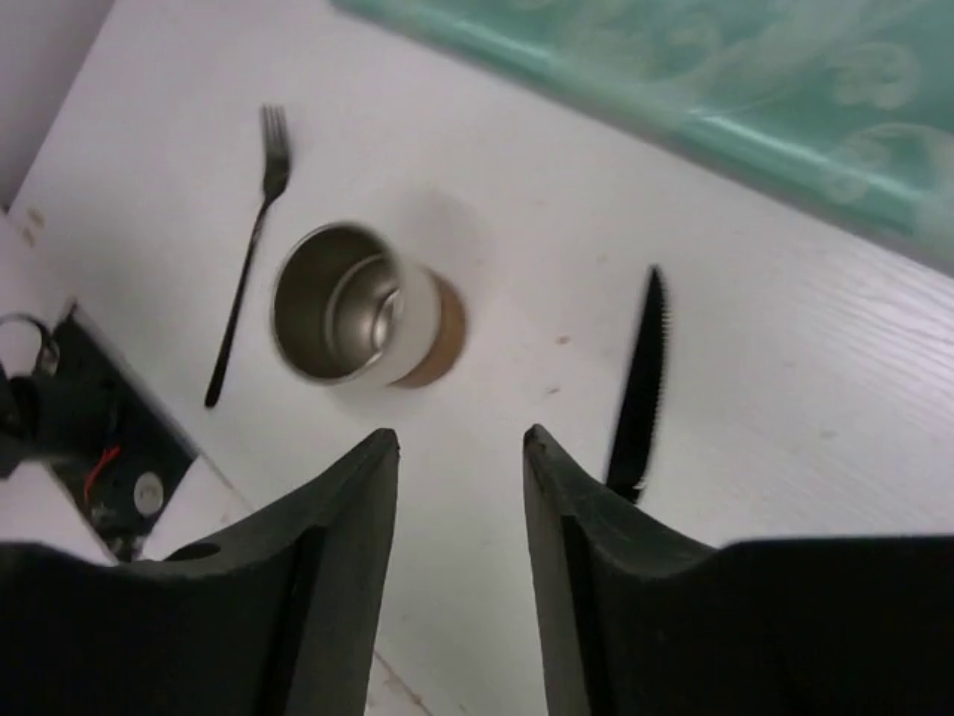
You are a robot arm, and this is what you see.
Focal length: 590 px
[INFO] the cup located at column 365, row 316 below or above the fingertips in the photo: above
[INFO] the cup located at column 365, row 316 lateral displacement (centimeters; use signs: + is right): -5.7
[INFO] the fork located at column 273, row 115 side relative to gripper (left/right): left
